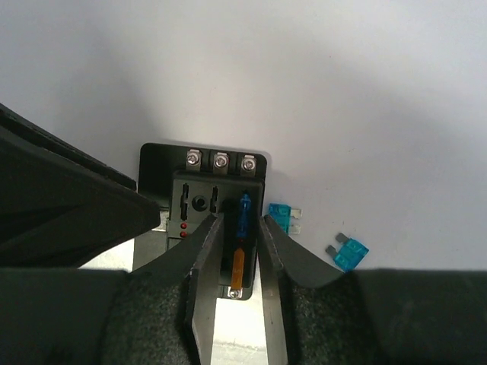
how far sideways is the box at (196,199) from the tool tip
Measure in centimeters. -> Left by 1.9 cm
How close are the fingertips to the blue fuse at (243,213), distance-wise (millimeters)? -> Roughly 6 mm
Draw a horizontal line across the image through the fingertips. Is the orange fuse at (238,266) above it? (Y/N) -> N
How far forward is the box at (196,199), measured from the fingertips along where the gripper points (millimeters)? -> Roughly 8 mm
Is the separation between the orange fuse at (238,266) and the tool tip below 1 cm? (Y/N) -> N
